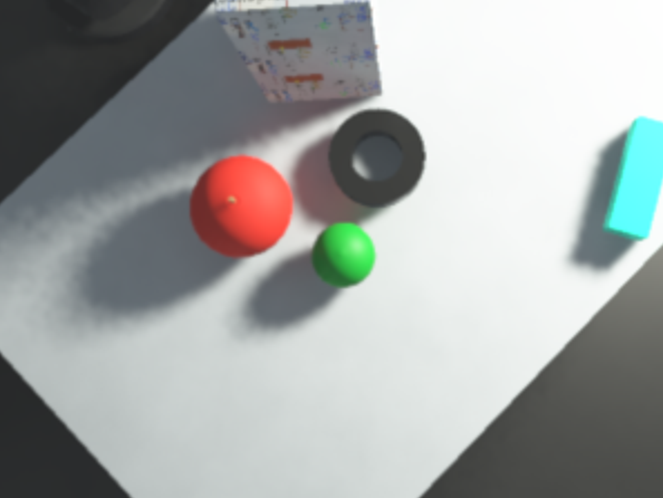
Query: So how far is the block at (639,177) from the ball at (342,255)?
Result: 0.188 metres
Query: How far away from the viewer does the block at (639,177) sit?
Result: 0.654 metres
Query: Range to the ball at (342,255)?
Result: 0.650 metres
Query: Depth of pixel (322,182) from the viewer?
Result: 0.694 metres
